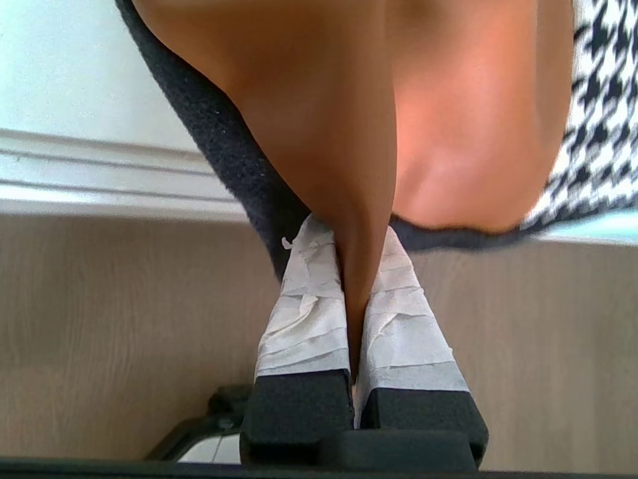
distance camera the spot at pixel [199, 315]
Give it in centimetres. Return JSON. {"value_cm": 78.5}
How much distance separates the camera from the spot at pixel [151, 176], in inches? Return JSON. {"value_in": 24.6}
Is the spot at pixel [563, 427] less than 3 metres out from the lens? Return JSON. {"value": true}
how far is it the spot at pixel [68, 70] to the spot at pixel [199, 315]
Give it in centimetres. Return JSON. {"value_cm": 43.8}
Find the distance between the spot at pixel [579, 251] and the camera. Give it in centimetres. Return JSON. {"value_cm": 133.8}
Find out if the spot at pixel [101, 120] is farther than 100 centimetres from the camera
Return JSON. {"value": false}
